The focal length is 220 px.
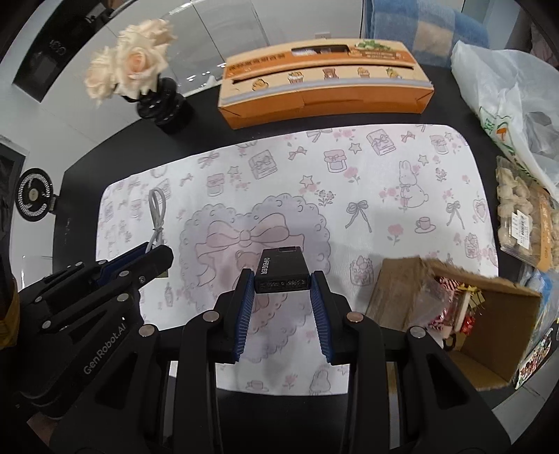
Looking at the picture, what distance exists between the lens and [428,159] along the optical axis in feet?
0.606

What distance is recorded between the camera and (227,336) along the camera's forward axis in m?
0.067

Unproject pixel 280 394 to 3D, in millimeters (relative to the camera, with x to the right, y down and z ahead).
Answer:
(1, 168, 169)

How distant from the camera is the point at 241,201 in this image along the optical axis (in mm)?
220

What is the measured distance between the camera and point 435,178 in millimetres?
179

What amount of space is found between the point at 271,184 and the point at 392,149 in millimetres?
137

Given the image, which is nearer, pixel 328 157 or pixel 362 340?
pixel 362 340

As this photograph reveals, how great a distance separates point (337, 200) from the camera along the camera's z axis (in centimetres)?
19.8

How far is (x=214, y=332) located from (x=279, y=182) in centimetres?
17.0

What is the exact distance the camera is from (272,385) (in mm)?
174

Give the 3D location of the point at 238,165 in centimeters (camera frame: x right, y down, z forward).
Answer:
(-4.6, -7.1, 23.1)

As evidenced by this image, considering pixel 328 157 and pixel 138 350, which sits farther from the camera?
pixel 328 157

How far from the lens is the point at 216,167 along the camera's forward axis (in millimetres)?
237

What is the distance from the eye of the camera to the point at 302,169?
213mm

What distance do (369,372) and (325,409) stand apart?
0.176 meters

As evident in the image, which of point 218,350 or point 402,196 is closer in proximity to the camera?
point 218,350

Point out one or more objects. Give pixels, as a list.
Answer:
- cable [156,217]
- box [489,314]

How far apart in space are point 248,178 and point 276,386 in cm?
21.9
